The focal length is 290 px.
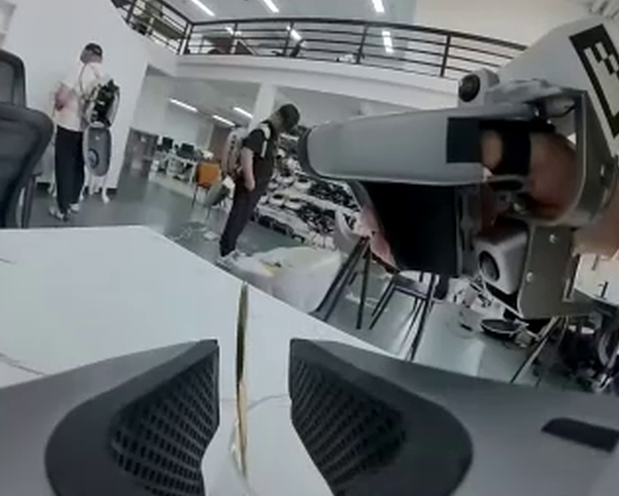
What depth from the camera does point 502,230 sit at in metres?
0.159

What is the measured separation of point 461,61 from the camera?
3588 mm

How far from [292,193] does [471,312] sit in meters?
2.998

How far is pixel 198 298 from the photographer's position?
444 millimetres

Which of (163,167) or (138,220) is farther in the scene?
(163,167)

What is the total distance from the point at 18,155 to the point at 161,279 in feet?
2.030

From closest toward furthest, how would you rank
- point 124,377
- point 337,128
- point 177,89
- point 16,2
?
point 124,377 < point 337,128 < point 16,2 < point 177,89

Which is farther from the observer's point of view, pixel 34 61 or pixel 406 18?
pixel 406 18

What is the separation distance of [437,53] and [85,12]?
4584mm

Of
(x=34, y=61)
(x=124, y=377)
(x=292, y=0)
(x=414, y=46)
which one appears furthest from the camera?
(x=292, y=0)

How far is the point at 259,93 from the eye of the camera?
435.9 centimetres

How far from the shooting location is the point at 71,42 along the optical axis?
198.1 centimetres

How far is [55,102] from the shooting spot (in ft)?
6.583

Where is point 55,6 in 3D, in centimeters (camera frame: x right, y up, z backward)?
(-242.4, 231.0, -162.2)

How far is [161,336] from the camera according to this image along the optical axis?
32.5cm

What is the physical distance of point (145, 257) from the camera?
0.497 m

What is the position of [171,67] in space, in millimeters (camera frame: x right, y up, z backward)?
(-2581, 3432, -4565)

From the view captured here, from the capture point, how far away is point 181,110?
519.9 cm

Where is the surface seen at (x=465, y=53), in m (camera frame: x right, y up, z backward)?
(2.368, 2.680, -3.563)

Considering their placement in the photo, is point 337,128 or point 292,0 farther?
point 292,0

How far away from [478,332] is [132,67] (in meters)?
5.479

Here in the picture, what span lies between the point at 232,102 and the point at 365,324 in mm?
4615

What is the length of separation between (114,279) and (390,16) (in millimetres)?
5771
